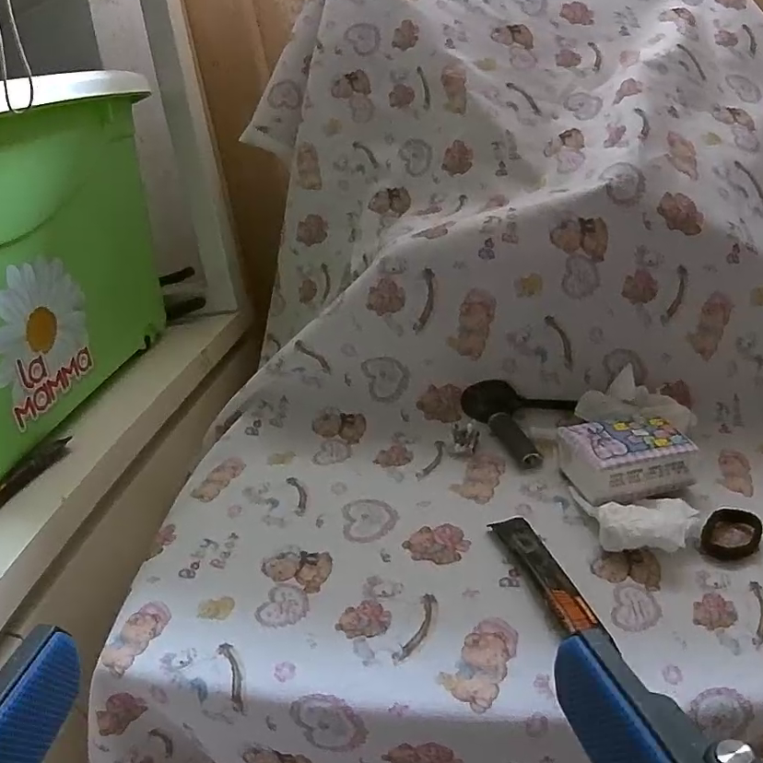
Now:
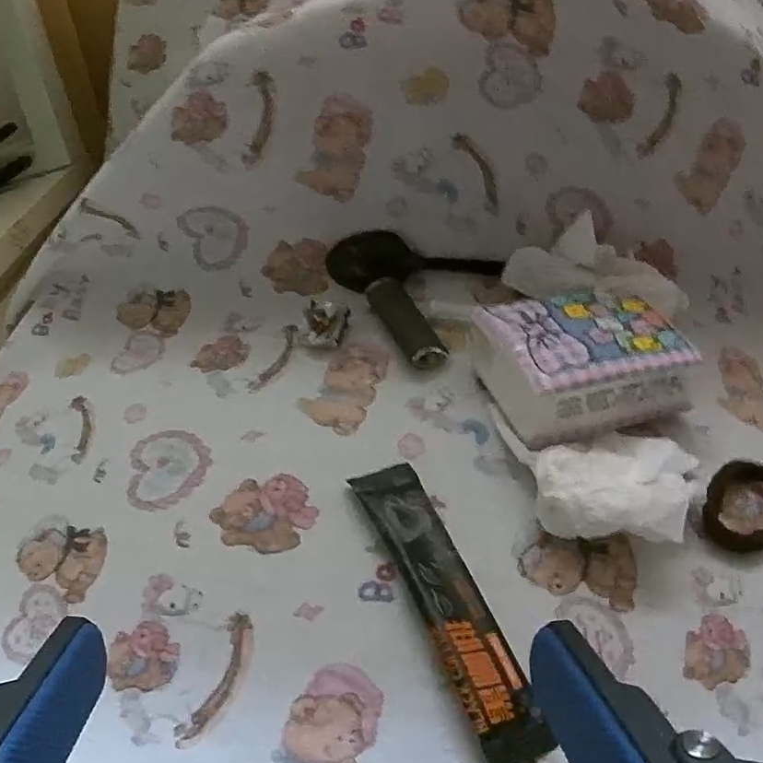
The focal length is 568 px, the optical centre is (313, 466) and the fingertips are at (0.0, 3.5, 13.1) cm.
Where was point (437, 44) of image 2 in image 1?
[536, 257]
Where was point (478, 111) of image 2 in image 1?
[560, 300]
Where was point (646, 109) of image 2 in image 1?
[665, 291]
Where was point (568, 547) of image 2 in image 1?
[618, 558]
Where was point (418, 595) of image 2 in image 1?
[535, 580]
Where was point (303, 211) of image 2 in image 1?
[449, 365]
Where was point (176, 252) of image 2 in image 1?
[356, 387]
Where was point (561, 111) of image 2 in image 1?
[611, 298]
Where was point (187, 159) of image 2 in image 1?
[377, 324]
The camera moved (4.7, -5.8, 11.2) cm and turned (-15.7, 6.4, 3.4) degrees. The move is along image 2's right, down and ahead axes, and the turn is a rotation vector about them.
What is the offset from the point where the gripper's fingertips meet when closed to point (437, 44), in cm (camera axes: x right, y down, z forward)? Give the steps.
Match in image 1: (536, 257)
Lens distortion: too large to triangulate
Depth by eye ≈ 16.9 cm
Right of the camera ≈ 4.7 cm
Down from the camera ≈ -16.2 cm
From the fingertips = (right, down, depth) - fingertips = (4.7, -16.2, 16.9) - (0.0, 3.5, 13.1) = (4.7, -19.7, 3.8) cm
Between the fingers? no
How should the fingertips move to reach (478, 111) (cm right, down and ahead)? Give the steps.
Match in image 1: (560, 300)
Lens distortion: too large to triangulate
Depth by eye ≈ 18.9 cm
Right of the camera ≈ 6.7 cm
Down from the camera ≈ -14.3 cm
From the fingertips = (right, down, depth) - fingertips = (6.7, -14.3, 18.9) - (0.0, 3.5, 13.1) = (6.7, -17.8, 5.8) cm
Between the fingers? no
